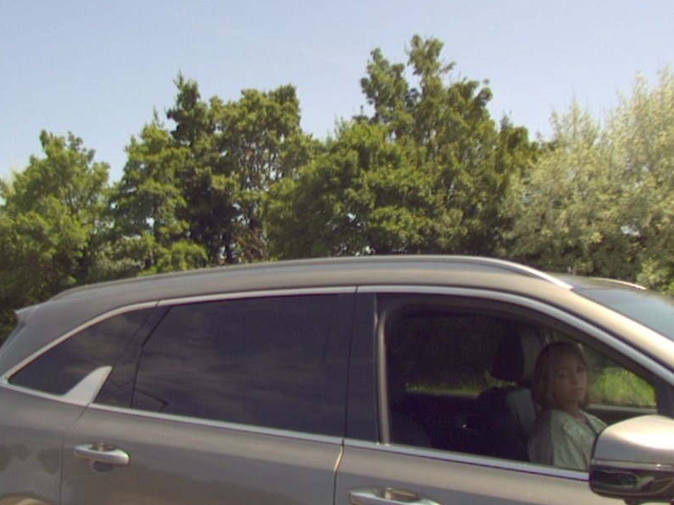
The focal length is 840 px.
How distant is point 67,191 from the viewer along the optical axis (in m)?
28.9

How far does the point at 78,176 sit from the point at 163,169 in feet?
9.98

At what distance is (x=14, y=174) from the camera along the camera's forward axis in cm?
2803

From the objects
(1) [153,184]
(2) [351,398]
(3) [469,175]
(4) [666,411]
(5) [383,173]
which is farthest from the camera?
(1) [153,184]

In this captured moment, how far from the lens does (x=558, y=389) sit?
10.5 ft

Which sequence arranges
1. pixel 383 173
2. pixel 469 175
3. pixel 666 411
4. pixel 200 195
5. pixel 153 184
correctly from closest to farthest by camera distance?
1. pixel 666 411
2. pixel 383 173
3. pixel 469 175
4. pixel 153 184
5. pixel 200 195

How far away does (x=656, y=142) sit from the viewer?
22.4 m

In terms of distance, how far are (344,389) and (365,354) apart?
63.2 inches

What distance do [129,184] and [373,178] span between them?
10.3 meters

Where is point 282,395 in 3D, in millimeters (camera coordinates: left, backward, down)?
(233, -3514, 590)

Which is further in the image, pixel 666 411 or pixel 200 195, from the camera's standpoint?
pixel 200 195

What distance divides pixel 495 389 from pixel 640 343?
101 cm

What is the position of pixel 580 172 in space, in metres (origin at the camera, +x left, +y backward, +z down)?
(-6.01, -22.37, -1.90)

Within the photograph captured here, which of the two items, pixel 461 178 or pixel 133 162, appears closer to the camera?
pixel 461 178

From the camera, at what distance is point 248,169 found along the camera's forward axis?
34426 mm

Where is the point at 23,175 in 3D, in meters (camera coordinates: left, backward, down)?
(12.81, -33.15, -3.11)

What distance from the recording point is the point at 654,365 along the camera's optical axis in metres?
2.09

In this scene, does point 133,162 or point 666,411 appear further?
point 133,162

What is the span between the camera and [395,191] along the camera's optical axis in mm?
22993

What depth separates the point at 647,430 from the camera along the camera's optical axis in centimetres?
325

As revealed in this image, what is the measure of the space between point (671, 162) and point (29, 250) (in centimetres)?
1903

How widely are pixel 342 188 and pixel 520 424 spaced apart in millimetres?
20292

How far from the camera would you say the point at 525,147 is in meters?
25.4
